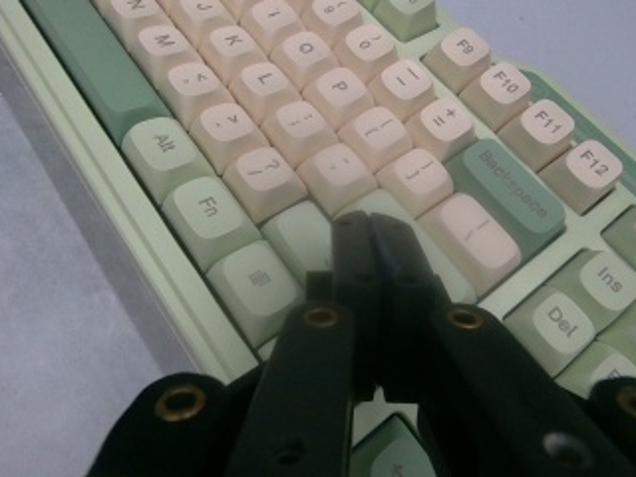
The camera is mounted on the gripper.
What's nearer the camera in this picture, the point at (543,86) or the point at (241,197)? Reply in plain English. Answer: Of the point at (543,86) and the point at (241,197), the one in front from the camera's view is the point at (241,197).
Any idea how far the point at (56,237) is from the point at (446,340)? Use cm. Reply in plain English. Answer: The real-world distance between the point at (56,237) and the point at (446,340) is approximately 11.8 cm.
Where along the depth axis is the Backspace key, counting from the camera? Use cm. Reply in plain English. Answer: The camera is separated from the Backspace key by 12.2 cm.
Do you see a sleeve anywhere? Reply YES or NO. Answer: NO
